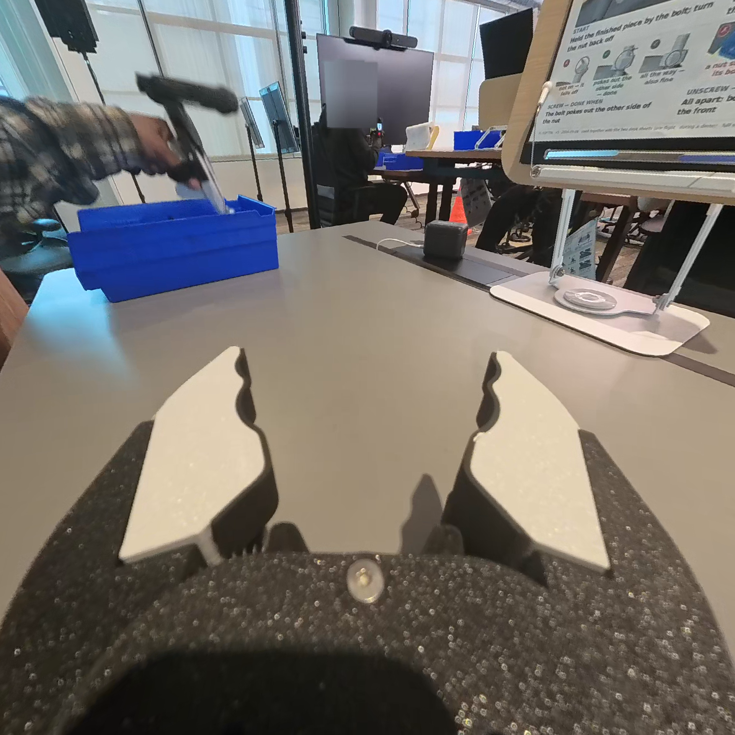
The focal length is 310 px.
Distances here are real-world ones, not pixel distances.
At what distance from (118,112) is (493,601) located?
2.071 ft

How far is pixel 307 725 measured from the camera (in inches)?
1.43

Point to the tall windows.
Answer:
[222, 79]

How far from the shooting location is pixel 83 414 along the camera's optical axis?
27.2 centimetres

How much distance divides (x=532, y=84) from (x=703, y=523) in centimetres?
48.0

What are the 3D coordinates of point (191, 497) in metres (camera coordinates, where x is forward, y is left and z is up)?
(0.065, 0.037, -0.027)

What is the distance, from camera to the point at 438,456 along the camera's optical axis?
0.755ft

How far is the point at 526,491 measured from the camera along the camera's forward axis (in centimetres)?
6.8

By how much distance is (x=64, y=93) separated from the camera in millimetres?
3105

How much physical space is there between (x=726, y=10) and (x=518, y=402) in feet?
1.372

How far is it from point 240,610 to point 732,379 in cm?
44.7

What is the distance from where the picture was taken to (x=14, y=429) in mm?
258

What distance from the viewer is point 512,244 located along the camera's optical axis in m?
3.371

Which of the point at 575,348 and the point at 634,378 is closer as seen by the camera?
the point at 634,378

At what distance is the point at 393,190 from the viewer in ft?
8.072

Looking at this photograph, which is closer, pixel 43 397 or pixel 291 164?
pixel 43 397

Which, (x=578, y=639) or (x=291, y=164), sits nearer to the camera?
(x=578, y=639)

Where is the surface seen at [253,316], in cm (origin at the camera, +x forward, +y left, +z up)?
(42.0, 15.5, 6.9)
